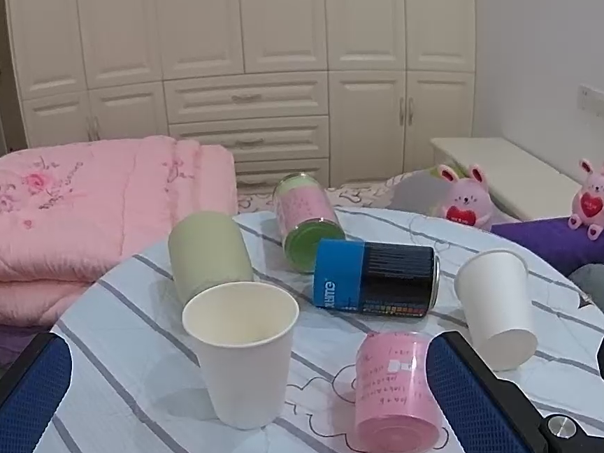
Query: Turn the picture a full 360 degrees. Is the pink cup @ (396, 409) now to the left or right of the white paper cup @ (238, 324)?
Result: Right
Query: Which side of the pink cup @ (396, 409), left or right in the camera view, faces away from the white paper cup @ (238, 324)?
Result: Right
